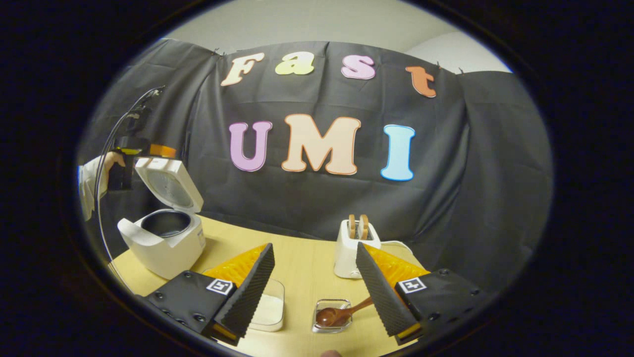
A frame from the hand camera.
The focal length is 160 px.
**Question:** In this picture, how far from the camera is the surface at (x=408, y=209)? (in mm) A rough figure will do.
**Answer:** 743 millimetres.

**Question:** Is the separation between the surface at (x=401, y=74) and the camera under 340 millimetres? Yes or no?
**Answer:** No.

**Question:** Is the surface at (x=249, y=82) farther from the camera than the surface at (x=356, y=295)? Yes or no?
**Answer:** Yes.

